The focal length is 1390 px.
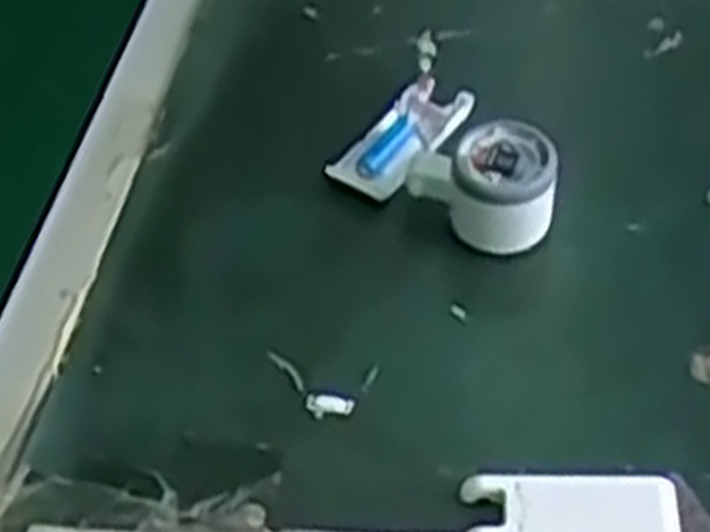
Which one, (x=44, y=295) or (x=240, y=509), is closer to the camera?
(x=240, y=509)

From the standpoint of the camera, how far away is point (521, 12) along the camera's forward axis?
965 millimetres

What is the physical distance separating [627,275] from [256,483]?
0.24 m

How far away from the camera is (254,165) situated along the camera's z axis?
0.83m

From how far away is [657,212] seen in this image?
0.81 m

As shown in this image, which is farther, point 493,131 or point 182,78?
point 182,78

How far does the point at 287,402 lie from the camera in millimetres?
721

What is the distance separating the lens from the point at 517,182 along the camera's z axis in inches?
29.68

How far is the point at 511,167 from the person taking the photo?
0.76 meters

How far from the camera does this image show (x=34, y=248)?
786 mm

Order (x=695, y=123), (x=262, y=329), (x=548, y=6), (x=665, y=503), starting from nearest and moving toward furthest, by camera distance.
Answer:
(x=665, y=503) → (x=262, y=329) → (x=695, y=123) → (x=548, y=6)

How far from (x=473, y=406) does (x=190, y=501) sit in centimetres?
15.2

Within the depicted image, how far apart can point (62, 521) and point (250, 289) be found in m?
0.17

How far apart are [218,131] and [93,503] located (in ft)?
0.86

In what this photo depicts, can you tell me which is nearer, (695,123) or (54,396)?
(54,396)

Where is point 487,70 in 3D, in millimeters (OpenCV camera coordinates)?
(90, -133, 950)

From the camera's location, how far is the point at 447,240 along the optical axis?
78.3 cm

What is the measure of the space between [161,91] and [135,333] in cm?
17.5

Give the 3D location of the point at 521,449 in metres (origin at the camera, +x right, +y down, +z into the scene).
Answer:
(0.082, 0.091, 0.680)

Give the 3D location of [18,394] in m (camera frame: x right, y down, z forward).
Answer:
(-0.174, 0.067, 0.719)

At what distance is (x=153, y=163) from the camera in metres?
0.83

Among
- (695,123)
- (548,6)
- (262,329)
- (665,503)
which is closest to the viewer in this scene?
(665,503)

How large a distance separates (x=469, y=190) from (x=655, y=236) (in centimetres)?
11.7
